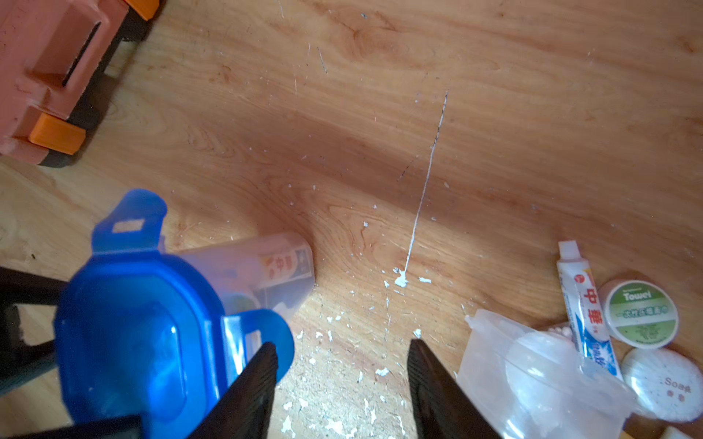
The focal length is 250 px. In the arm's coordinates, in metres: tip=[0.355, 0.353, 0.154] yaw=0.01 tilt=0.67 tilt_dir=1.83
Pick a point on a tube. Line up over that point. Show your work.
Tube: at (591, 334)
Spot straight below the gripper: (373, 302)
Gap right in the image ≈ 0.164 m
Gap up in the image ≈ -0.015 m
Image right, in the arm's axes = (cos(yaw), sin(yaw)) = (cos(0.01), sin(0.01)) = (1.000, 0.010)
Image up, in the arm's axes = (-sin(yaw), cos(yaw)) = (-0.010, 1.000)
Move = gap right × image right + gap up × image up = 0.164 × (1.000, 0.010) + (-0.015) × (-0.010, 1.000) = (0.164, -0.013) m
Target = tip + move = (0.355, 0.353) + (0.164, -0.013) = (0.519, 0.340) m
Distance to move = √(0.164² + (-0.013)²) = 0.165 m
Lined up already (within 0.02 m)? 0.165 ≥ 0.02, so no
